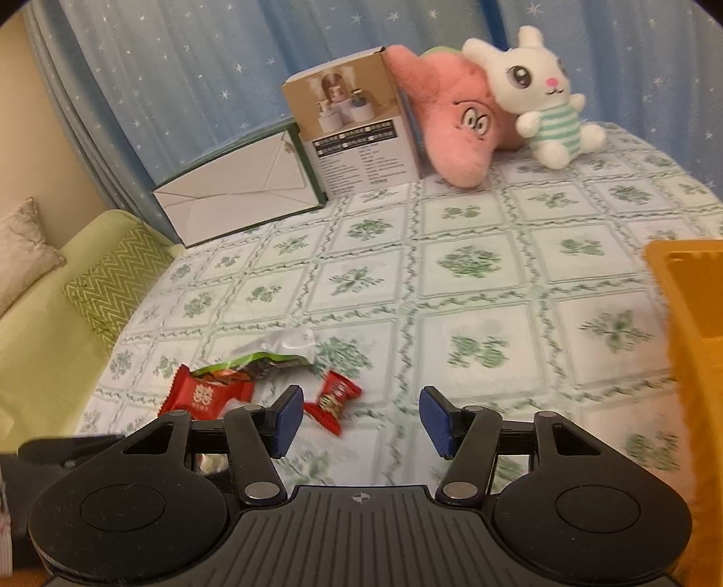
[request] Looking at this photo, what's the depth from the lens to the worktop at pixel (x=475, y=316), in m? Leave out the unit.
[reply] 0.228
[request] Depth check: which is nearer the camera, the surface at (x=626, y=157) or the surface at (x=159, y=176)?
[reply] surface at (x=626, y=157)
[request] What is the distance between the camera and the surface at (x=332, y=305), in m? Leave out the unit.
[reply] 0.287
